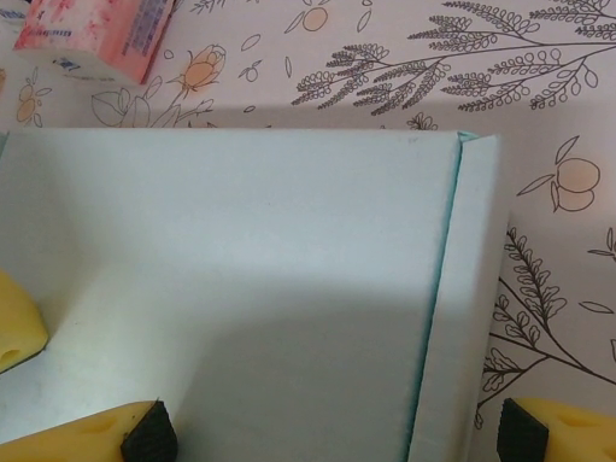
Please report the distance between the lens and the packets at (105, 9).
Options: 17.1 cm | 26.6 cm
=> 17.1 cm
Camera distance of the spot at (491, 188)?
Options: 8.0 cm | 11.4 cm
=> 8.0 cm
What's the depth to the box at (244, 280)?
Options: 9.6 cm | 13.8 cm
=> 9.6 cm
